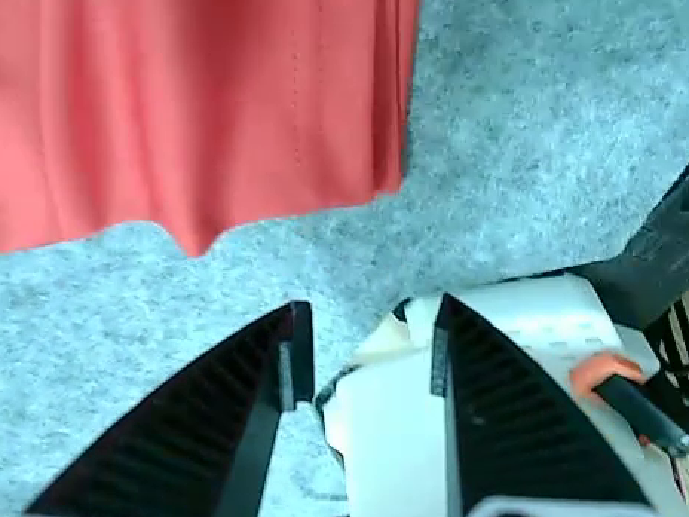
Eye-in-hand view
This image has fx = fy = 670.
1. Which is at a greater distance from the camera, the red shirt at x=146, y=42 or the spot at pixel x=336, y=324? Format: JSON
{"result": "spot at pixel x=336, y=324"}
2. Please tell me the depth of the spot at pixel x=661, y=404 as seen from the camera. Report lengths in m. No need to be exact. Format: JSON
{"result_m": 0.22}
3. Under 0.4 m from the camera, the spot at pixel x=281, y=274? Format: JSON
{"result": true}
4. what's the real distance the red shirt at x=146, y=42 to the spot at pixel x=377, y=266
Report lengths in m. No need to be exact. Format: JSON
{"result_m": 0.09}
